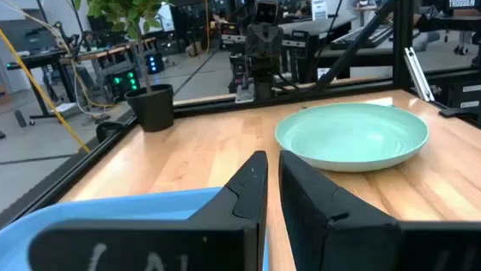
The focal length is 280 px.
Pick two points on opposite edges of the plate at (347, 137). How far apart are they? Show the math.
Real size ≈ 23.2 cm
Edge pixels: (276, 137), (427, 137)
Size in pixels = 427 − 276 = 151 px
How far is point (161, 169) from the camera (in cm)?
51.0
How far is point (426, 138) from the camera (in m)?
0.40
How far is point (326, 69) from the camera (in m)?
1.03
